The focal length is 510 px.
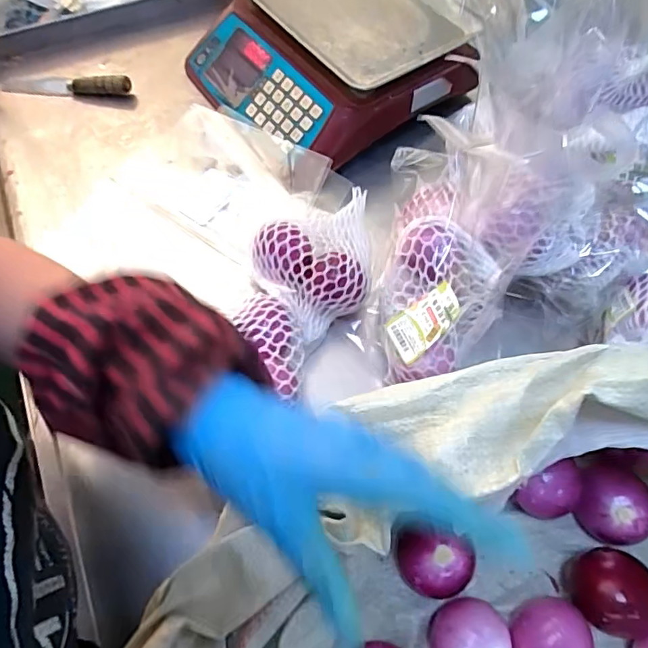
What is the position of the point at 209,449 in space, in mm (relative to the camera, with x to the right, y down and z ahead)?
(-58, 61, 258)

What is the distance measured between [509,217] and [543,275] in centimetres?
8.3

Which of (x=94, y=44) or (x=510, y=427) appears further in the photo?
(x=94, y=44)

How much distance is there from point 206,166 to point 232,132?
0.073m

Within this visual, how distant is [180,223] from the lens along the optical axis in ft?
2.120

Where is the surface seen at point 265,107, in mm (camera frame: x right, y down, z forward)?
(-82, -303, 679)

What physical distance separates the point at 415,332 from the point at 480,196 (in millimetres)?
158

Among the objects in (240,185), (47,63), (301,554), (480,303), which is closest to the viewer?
(301,554)

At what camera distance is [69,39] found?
0.769 meters

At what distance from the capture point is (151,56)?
78.6 centimetres

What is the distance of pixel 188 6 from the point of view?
0.803 m

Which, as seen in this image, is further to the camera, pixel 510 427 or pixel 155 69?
pixel 155 69

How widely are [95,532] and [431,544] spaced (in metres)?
0.420

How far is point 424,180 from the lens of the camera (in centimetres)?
59.3

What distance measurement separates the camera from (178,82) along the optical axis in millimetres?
765

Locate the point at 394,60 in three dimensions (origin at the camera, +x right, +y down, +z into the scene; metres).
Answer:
(0.090, -0.339, 0.620)

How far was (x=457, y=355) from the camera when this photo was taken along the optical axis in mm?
529

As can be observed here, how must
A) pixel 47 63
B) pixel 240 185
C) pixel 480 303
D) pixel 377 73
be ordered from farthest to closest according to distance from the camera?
1. pixel 47 63
2. pixel 240 185
3. pixel 377 73
4. pixel 480 303

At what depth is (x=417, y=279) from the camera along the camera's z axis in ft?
1.744

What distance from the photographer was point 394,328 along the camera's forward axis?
1.691ft

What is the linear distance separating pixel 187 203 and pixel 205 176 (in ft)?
0.179

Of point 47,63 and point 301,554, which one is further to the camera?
point 47,63

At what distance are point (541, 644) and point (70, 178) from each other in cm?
73.5
